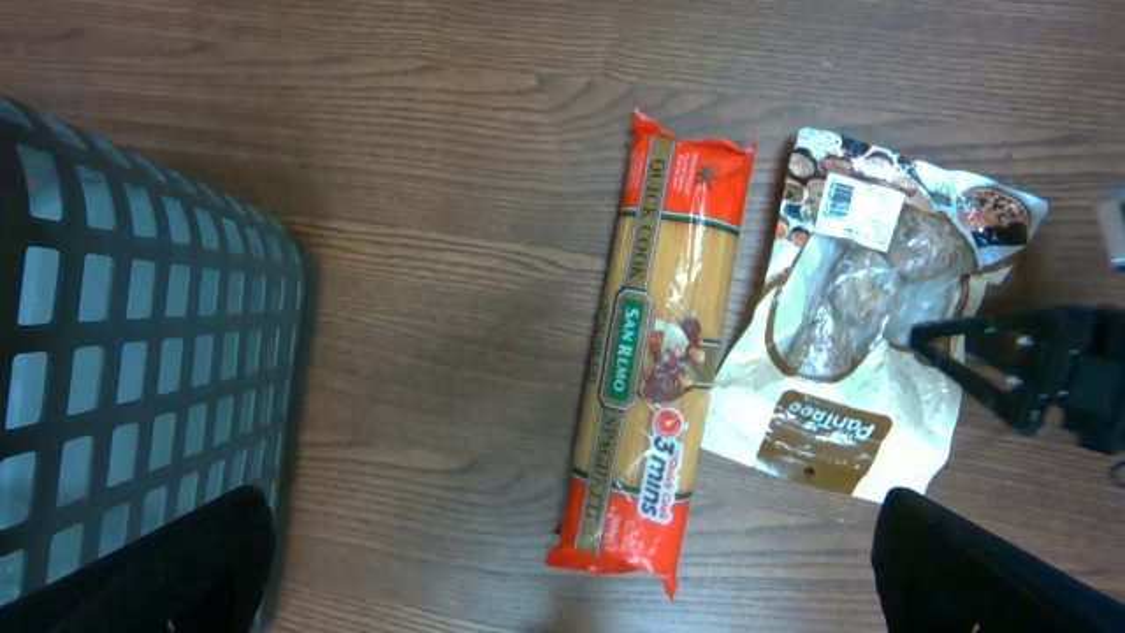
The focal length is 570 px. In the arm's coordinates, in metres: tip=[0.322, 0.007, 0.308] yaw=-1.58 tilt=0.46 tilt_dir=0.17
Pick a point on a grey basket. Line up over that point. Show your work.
Grey basket: pixel (153, 327)
Where the gripper would land: (600, 369)
Offset right in the picture ≈ -0.193 m
Offset up in the picture ≈ 0.027 m
Picture right, in the arm's axes = (cos(yaw), sin(yaw)) = (cos(-1.58), sin(-1.58)) = (-0.009, -1.000)
Picture up, in the arm's axes = (-sin(yaw), cos(yaw)) = (1.000, -0.009)
Move = offset right * picture right + offset up * picture up = -0.193 * (-0.009, -1.000) + 0.027 * (1.000, -0.009) = (0.029, 0.193) m
Goal = tip + move = (0.322, 0.007) + (0.029, 0.193) = (0.351, 0.200) m
Distance to move = sqrt(0.029^2 + 0.193^2) = 0.195 m
Lined up before the move (within 0.02 m)? 0.195 >= 0.02, so no
